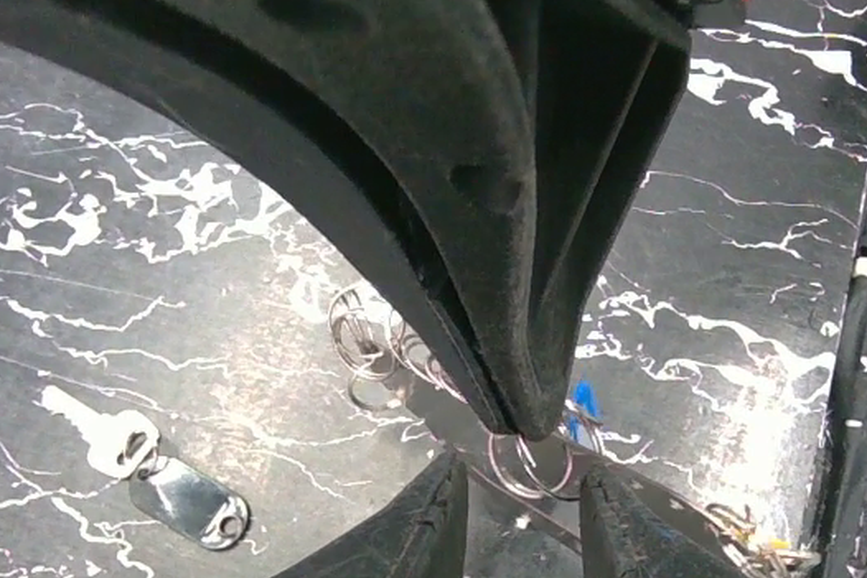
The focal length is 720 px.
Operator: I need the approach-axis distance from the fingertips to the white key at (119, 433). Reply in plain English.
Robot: In the pointing direction, the distance still to close between the jaws and the white key at (119, 433) is 7.6 centimetres.
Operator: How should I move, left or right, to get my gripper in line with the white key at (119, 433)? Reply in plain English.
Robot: To grasp the white key at (119, 433), the jaws have to slide left.
